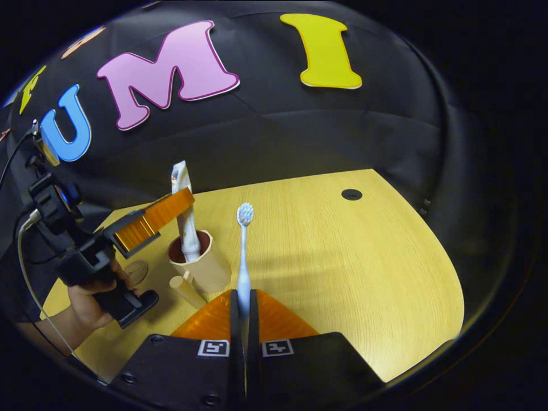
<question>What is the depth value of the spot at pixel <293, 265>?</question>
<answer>0.301 m</answer>
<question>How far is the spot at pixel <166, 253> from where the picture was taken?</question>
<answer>0.370 m</answer>
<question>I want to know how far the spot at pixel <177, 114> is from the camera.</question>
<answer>0.370 m</answer>
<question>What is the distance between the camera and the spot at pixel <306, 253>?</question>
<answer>0.319 m</answer>
